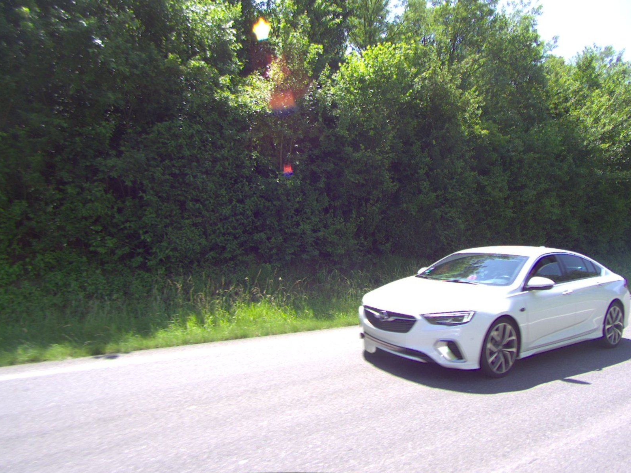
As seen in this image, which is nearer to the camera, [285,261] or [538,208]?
[285,261]

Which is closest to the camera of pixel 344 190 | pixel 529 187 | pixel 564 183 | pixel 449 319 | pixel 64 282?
pixel 449 319

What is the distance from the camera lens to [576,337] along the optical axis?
18.2 ft

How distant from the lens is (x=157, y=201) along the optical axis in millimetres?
9483

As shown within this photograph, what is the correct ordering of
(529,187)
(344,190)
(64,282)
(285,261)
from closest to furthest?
(64,282), (285,261), (344,190), (529,187)

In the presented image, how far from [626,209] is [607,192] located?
137 inches

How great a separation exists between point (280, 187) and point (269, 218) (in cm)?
92

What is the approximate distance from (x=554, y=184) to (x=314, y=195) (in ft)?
46.6

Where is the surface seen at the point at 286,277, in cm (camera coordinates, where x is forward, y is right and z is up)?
(1133, -88, -115)

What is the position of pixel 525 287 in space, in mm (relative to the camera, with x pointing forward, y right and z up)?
(5329, 2787, -652)

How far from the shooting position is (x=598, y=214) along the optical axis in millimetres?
22401

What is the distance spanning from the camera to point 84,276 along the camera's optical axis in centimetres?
834

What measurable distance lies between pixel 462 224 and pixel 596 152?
11187 millimetres

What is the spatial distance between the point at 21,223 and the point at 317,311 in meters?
7.27

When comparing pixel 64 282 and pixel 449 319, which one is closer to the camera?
pixel 449 319

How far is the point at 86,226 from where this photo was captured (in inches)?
351

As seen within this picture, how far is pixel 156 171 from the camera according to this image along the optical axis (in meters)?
9.16

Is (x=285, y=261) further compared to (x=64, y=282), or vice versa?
(x=285, y=261)

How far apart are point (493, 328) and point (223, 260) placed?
7701 millimetres

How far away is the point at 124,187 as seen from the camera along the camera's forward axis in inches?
410

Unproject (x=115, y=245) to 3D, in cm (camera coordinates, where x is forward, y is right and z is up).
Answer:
(986, -523, -23)

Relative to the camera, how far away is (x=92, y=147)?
29.5 feet

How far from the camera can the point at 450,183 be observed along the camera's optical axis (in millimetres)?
15213
